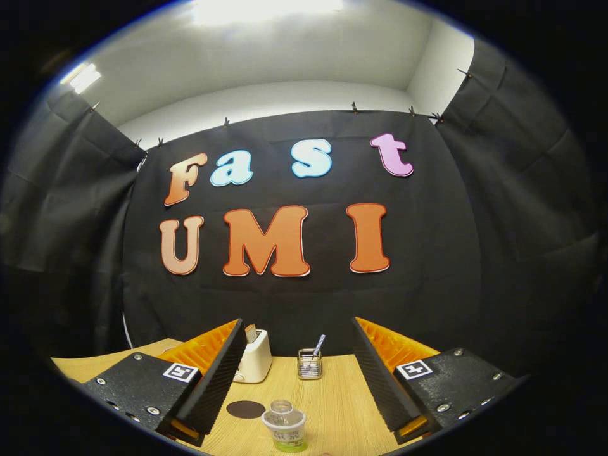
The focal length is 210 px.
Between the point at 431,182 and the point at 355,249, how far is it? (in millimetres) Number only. 519
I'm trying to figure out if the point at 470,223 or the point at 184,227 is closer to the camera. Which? point at 470,223
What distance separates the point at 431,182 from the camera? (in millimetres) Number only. 800
